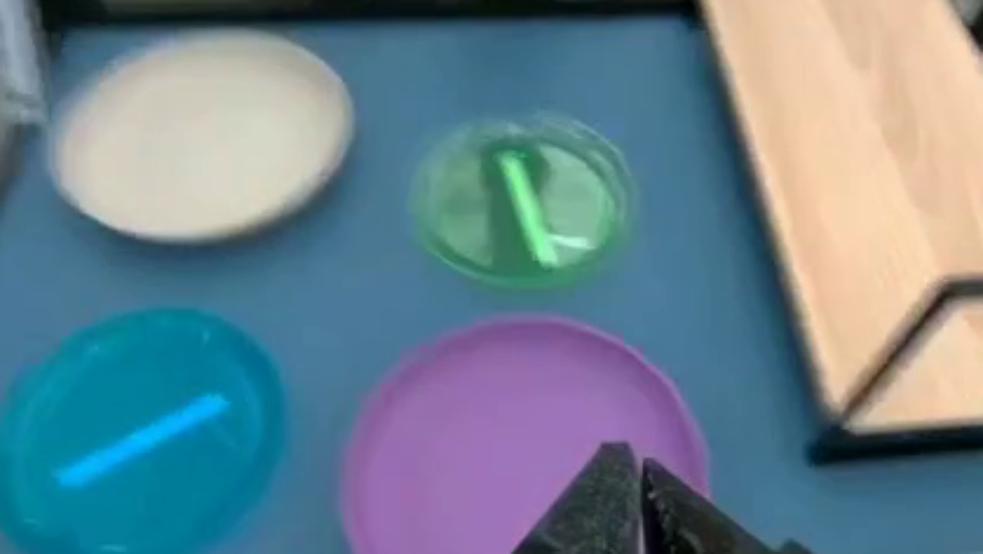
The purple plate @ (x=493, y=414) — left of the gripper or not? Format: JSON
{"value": true}

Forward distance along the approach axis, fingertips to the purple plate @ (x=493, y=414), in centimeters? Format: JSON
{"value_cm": 30.1}

